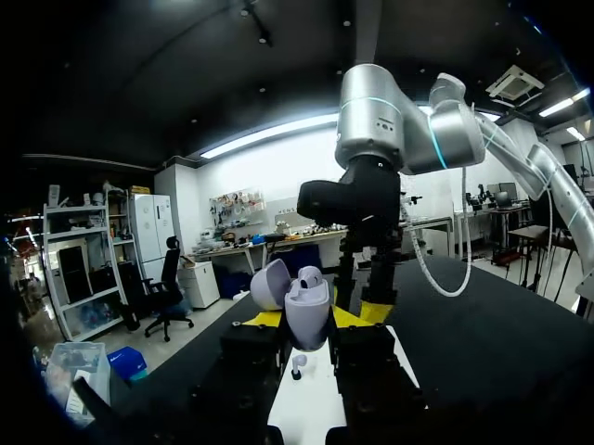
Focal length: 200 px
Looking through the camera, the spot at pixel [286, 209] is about 127.2 in away.
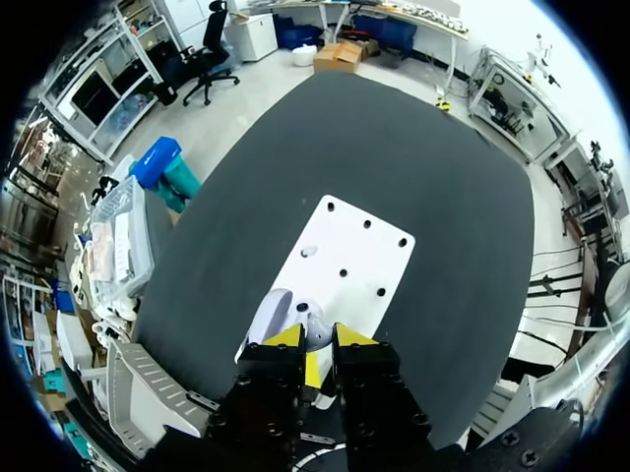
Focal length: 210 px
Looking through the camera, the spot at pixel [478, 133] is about 14.3 in away.
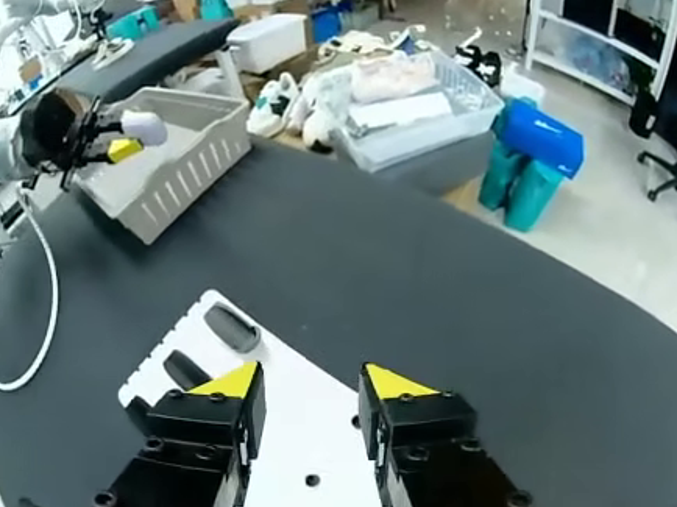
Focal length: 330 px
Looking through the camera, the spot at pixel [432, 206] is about 14.7 in away.
